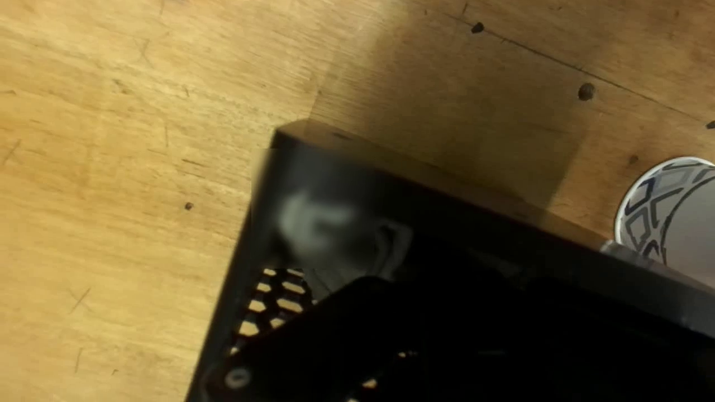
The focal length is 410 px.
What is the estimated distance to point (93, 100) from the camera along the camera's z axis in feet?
0.683

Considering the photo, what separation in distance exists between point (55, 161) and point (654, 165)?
1.076 ft

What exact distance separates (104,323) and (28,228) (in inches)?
2.59

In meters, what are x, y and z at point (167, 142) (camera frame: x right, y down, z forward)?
(-0.100, -0.032, 0.215)

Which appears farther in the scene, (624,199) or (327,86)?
(624,199)

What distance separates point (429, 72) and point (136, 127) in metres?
0.156

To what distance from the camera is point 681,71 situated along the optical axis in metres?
0.223

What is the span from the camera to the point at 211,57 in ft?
0.680

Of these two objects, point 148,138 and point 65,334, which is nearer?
point 148,138

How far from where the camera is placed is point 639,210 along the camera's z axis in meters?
0.227

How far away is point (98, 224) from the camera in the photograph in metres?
0.223

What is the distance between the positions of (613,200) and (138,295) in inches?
10.93

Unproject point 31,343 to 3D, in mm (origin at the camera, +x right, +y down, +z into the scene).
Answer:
(-188, 80, 235)

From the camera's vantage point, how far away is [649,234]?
220 millimetres

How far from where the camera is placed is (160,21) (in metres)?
0.202

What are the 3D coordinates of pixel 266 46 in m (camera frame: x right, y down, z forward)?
(-0.047, -0.080, 0.208)

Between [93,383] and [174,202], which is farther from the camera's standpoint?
[93,383]

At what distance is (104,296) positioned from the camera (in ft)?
0.760

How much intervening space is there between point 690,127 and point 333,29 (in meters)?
0.205

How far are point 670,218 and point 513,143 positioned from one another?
0.282ft

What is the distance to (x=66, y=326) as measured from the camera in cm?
23.4
